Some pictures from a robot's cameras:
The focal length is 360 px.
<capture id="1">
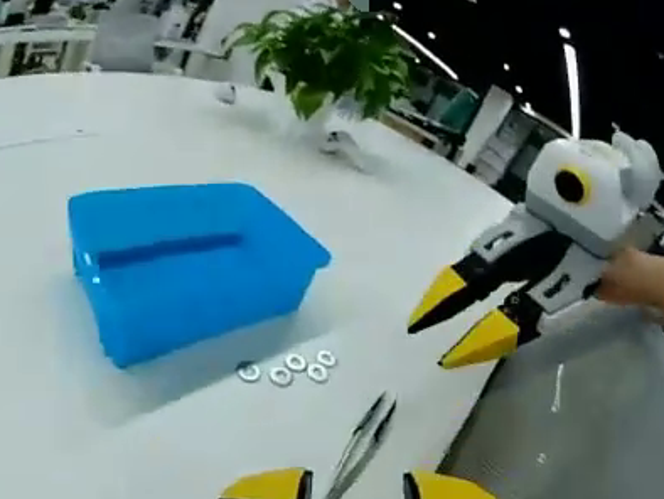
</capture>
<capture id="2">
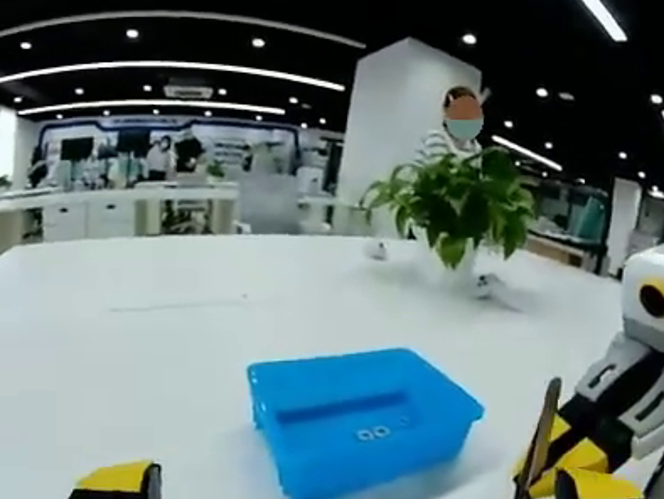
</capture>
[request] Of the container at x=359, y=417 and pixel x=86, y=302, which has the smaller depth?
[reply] The container at x=359, y=417
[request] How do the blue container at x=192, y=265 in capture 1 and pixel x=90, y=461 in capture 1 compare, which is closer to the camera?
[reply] Pixel x=90, y=461 in capture 1
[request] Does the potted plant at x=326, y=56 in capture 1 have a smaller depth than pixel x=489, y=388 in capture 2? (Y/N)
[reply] N
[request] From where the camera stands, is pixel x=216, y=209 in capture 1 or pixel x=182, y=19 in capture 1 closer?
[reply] Pixel x=216, y=209 in capture 1
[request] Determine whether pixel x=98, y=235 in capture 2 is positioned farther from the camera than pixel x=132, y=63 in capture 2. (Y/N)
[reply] N
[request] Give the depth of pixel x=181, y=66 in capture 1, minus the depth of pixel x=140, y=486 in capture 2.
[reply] 261.6 cm
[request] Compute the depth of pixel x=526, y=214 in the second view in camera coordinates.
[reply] 69.2 cm
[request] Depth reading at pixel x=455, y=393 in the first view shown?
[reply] 26.7 cm
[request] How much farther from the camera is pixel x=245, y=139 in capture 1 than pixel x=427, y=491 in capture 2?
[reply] 40.8 cm
